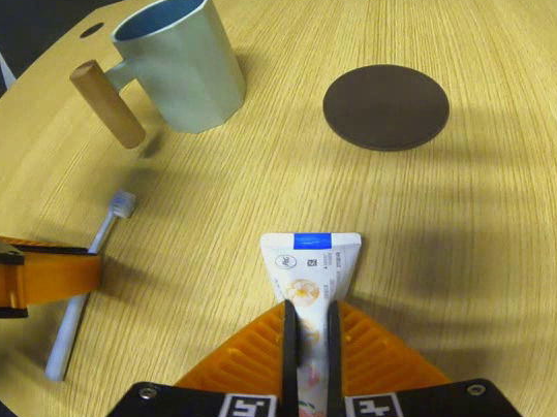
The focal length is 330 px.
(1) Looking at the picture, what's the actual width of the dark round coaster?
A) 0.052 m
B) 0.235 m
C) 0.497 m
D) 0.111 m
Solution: D
